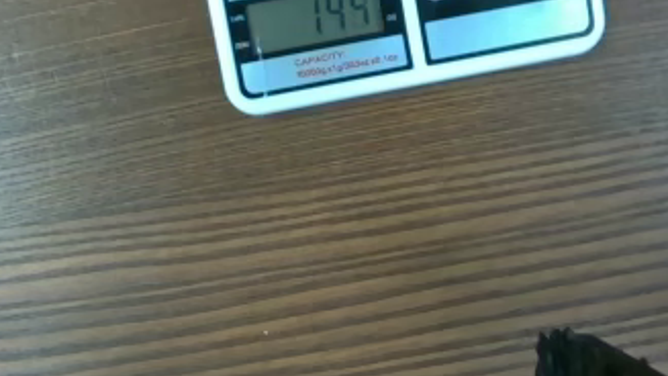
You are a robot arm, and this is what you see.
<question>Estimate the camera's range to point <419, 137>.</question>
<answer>Around 28.0 cm</answer>
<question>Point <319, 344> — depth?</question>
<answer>Around 27.9 cm</answer>
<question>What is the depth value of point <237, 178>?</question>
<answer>Around 27.2 cm</answer>
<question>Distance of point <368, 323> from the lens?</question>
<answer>Around 28.1 cm</answer>
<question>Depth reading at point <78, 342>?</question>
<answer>Around 26.8 cm</answer>
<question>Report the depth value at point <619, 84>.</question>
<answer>Around 28.9 cm</answer>
